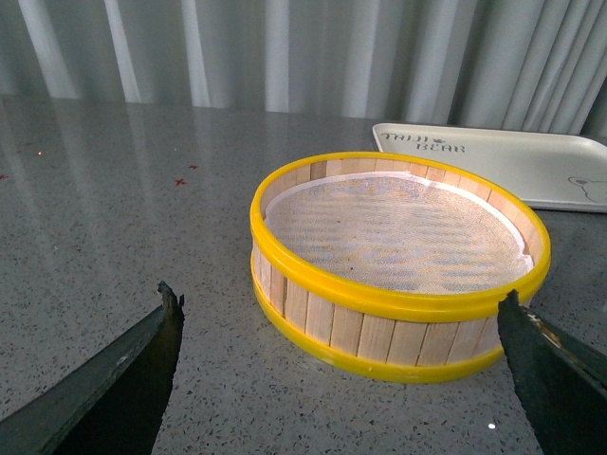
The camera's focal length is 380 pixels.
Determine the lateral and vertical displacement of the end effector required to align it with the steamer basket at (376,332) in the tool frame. 3.3cm right, then 8.7cm down.
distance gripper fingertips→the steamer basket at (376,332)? 12.3cm.
